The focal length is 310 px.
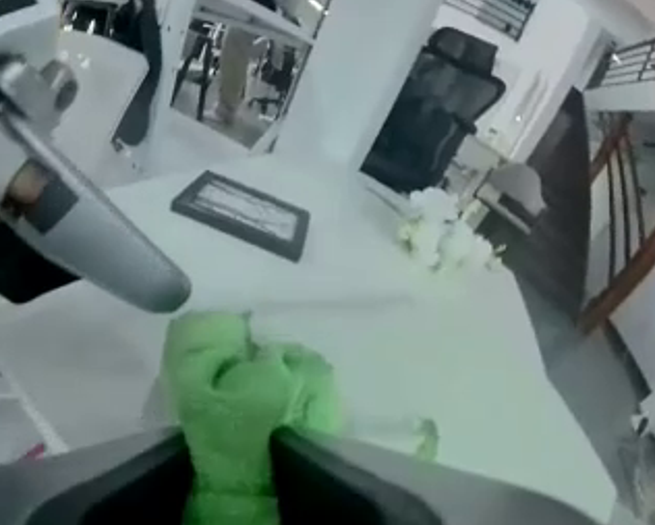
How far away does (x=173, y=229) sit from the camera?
28.3 cm

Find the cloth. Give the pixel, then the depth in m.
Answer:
[237, 403], 0.091 m

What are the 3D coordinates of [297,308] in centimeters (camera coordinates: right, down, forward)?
(-2.7, 4.2, 28.1)

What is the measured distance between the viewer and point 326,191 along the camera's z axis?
558 mm

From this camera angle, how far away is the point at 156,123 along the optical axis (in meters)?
0.429

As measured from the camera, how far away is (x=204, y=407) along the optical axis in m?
0.087

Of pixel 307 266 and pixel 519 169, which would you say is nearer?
pixel 307 266

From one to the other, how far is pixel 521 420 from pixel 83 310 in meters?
0.444

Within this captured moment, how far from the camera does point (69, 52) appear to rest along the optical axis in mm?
365

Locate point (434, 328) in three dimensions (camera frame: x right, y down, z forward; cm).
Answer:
(12.8, 7.7, 37.0)

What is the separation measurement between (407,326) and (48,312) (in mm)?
336

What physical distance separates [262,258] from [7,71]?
0.865ft

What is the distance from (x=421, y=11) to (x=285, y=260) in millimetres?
696

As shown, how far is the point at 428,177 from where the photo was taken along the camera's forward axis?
1375 millimetres

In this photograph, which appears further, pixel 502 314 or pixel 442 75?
pixel 442 75

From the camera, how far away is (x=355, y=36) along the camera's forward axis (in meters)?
0.676

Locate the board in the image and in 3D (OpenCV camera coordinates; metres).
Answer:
[481,393], at (0.171, 0.137, 0.321)

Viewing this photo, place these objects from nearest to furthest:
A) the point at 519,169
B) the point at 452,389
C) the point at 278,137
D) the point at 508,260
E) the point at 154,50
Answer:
the point at 452,389
the point at 154,50
the point at 278,137
the point at 519,169
the point at 508,260

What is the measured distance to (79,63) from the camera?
36.6 cm
